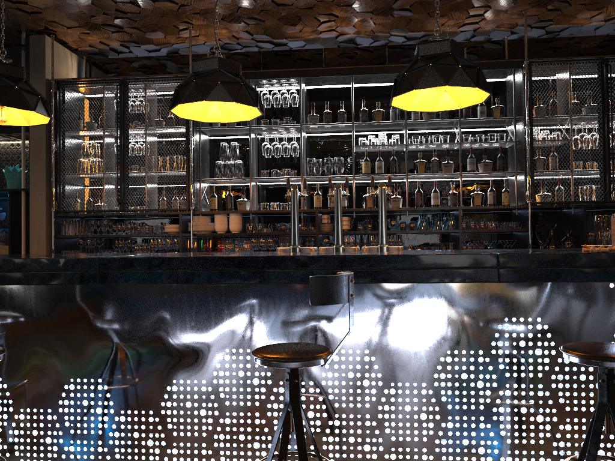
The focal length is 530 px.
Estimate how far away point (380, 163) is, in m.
5.854
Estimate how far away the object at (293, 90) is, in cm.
587.9
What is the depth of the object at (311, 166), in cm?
587.3
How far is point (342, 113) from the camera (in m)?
5.873
